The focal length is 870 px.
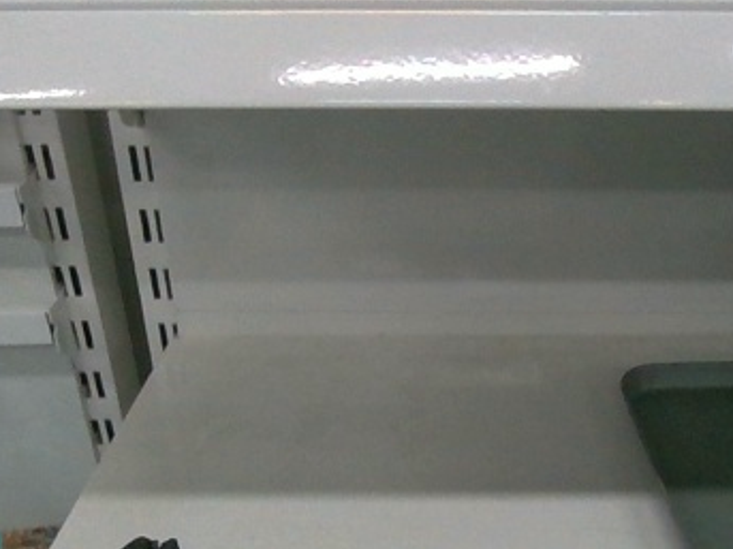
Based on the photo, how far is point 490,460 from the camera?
20.84 inches

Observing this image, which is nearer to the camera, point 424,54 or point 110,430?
point 424,54

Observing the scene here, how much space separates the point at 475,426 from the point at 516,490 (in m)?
0.073

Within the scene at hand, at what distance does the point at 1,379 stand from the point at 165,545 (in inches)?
26.03

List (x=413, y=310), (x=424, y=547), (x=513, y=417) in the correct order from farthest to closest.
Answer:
(x=413, y=310) → (x=513, y=417) → (x=424, y=547)

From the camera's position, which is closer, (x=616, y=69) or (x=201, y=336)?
(x=616, y=69)

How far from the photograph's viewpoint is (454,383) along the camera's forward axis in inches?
24.35

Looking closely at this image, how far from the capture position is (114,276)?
69.6cm

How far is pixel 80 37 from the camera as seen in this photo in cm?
25.2

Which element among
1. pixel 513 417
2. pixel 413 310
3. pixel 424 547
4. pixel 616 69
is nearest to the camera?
pixel 616 69

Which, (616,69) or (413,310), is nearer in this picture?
(616,69)

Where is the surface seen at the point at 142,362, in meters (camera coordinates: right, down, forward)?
(-0.181, 0.073, 0.725)

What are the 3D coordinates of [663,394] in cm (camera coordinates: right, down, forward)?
(20.9, 8.4, 59.0)

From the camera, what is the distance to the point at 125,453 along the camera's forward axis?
21.89 inches

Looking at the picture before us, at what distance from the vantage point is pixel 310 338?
687 millimetres

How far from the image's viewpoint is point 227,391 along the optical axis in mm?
619

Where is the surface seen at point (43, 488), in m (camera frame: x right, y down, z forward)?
(-0.271, 0.182, 0.745)

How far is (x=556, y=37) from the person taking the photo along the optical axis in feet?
0.773

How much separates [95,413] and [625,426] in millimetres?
426

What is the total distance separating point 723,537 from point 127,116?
0.472 m

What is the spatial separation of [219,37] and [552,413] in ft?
1.314

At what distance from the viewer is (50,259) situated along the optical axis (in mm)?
669

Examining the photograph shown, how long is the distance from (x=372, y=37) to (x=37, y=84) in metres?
0.093
